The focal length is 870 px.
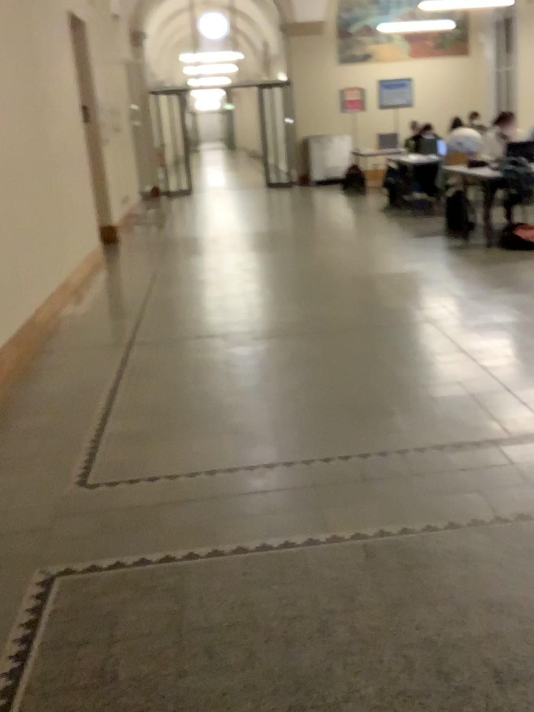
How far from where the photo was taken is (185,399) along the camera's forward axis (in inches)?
182

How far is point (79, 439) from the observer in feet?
13.7

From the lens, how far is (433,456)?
3.65 meters

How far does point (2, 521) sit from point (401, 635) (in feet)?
5.56

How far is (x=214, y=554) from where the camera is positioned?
299cm

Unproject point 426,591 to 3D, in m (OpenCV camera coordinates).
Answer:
(0.48, 0.71, 2.64)

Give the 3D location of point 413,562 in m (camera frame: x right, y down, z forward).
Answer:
(0.48, 0.67, 2.81)

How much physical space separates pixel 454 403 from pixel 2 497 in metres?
2.14

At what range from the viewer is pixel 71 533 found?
3228 mm

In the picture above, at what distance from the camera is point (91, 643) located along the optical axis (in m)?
2.51

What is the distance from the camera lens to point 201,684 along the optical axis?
2.29 m

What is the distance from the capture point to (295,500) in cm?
334

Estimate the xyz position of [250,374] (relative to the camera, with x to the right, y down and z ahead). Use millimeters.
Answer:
(-91, 107, 4959)

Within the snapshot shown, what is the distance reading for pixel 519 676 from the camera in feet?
7.17
